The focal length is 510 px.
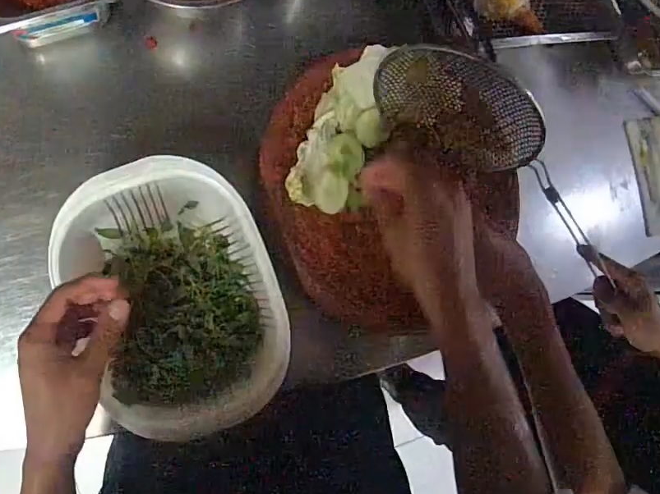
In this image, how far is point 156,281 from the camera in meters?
0.494

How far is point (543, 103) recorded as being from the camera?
819 millimetres

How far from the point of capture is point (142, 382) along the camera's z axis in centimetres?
44.9

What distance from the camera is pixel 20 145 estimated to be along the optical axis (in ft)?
1.656

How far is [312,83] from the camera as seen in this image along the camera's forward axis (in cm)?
56.6

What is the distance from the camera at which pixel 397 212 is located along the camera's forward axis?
0.411 metres

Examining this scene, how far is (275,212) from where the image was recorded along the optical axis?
0.518 metres

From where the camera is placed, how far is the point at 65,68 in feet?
1.678
